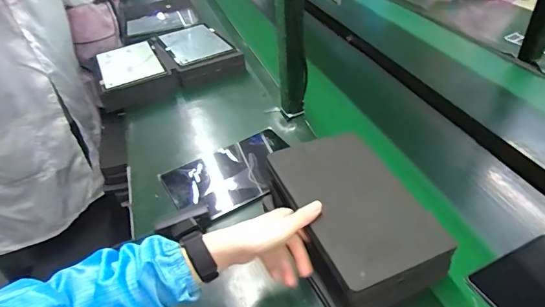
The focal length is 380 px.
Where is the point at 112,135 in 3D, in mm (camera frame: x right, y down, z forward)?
(-477, -55, 1145)

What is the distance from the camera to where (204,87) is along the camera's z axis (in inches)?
40.54

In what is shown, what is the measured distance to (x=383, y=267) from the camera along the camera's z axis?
1.454ft

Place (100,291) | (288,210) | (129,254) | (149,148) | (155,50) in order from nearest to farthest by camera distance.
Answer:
(100,291) → (129,254) → (288,210) → (149,148) → (155,50)

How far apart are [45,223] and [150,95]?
439mm

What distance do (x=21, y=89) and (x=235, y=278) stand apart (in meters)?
0.679

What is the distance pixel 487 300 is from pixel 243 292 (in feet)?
1.096

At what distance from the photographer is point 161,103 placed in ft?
3.302

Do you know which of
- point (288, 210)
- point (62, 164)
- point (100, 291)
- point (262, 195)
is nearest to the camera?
point (100, 291)

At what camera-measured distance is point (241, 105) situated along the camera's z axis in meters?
0.982

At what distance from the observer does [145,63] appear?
3.543 ft

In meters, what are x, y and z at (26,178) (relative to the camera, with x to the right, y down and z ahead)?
(-0.604, 0.061, 0.946)

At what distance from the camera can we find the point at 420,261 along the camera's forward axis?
0.451 metres

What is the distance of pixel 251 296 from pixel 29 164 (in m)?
0.689

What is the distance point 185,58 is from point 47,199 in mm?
513

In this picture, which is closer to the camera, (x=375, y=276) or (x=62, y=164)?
(x=375, y=276)

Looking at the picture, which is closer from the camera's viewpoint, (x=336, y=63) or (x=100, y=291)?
(x=100, y=291)

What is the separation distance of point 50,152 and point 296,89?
62.7cm

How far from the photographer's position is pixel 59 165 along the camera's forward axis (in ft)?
3.245

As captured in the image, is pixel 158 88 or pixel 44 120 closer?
pixel 44 120

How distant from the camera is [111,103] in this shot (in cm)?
99.7

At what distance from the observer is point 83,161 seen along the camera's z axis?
1.069 metres

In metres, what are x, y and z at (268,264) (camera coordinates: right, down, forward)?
(-0.006, 0.146, 0.506)
